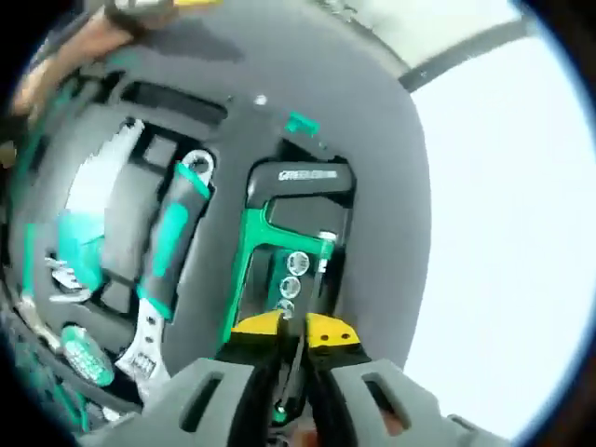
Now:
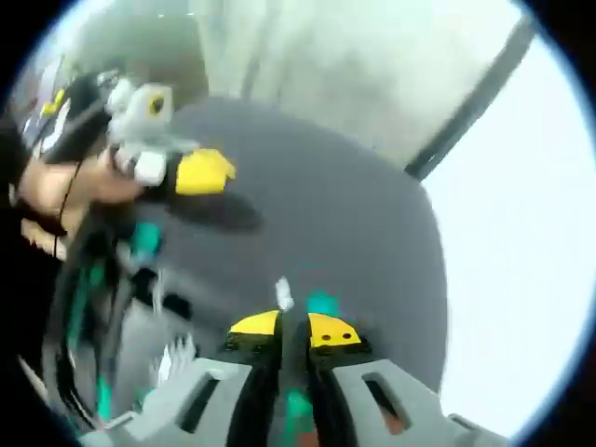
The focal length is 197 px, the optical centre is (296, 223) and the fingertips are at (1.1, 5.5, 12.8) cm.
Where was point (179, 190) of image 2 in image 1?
[175, 4]
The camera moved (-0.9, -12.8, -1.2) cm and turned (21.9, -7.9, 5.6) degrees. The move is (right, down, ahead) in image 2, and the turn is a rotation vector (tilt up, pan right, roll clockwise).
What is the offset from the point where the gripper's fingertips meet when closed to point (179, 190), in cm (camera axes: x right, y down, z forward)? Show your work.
In image 1: (175, 4)
Lens distortion: too large to triangulate
Estimated depth ≈ 16.4 cm
Right of the camera ≈ -11.2 cm
Down from the camera ≈ -3.2 cm
From the fingertips = (right, down, depth) - fingertips = (-11.2, -3.2, 16.4) - (1.1, 5.5, 12.8) = (-12.3, -8.7, 3.6) cm
Between the fingers? no
